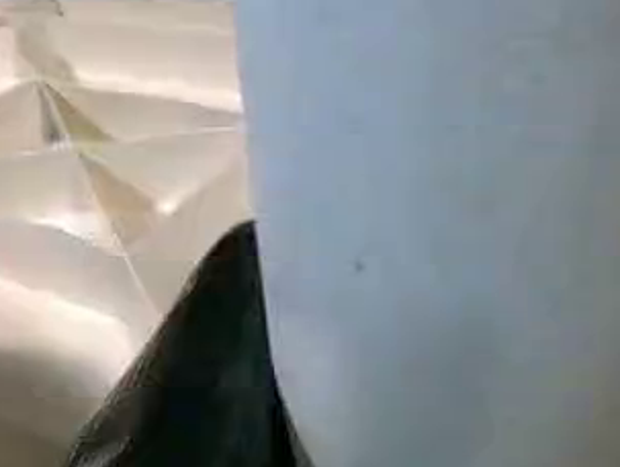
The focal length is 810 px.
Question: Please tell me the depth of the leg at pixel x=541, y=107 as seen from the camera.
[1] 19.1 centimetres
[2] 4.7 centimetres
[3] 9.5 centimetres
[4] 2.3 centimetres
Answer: 2

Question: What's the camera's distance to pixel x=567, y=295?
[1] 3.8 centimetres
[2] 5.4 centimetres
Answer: 2

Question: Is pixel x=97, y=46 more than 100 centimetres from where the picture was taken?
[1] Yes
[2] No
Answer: 2

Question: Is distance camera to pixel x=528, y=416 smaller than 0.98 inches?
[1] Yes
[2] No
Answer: 2

